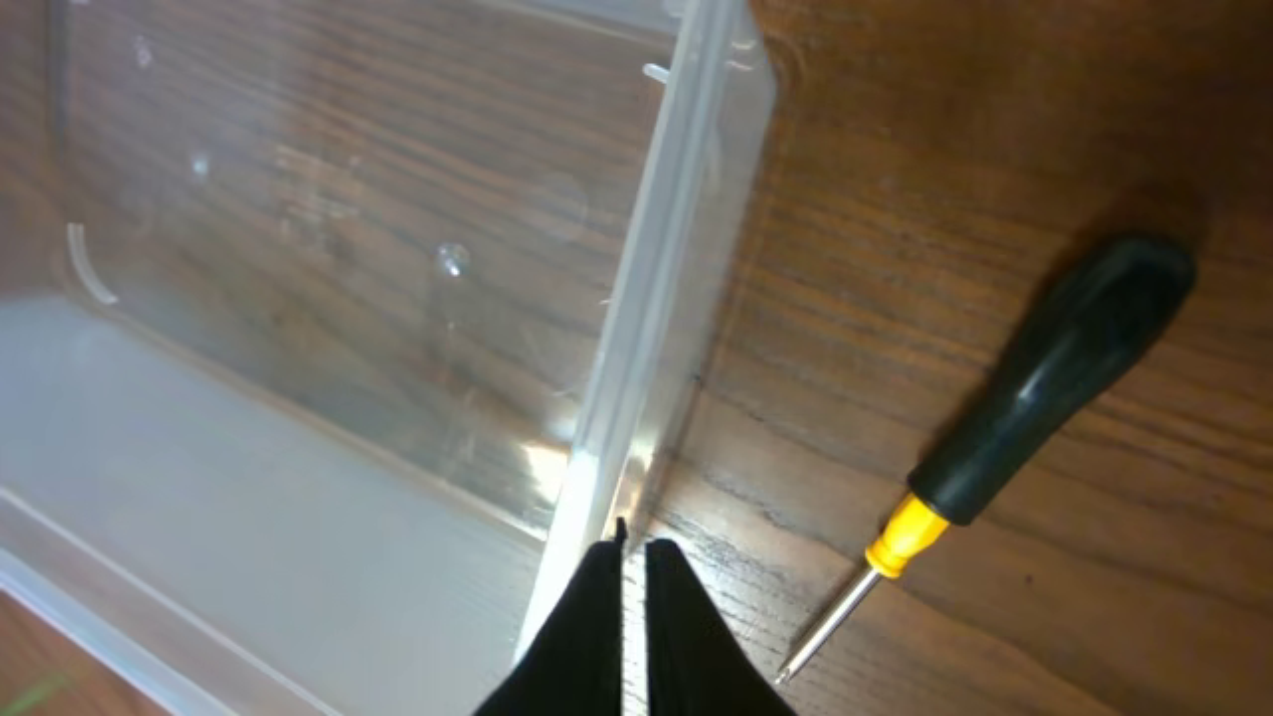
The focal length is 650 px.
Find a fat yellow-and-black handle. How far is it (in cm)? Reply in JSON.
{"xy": [1098, 319], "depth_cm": 13.6}
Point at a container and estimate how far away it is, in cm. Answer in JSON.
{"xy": [372, 209], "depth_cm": 22.1}
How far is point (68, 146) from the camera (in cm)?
27.6
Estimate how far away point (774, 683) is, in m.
0.199
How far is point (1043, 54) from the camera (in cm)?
14.5
